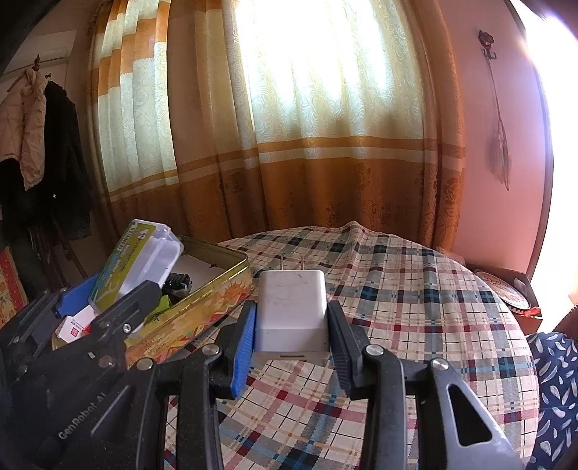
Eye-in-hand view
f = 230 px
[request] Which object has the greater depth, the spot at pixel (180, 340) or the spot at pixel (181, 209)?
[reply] spot at pixel (181, 209)
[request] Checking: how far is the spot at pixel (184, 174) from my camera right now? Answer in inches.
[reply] 28.4
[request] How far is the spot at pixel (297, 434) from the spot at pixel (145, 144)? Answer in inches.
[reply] 47.0
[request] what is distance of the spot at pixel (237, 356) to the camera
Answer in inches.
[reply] 2.8
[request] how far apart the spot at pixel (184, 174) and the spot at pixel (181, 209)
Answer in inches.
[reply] 9.1
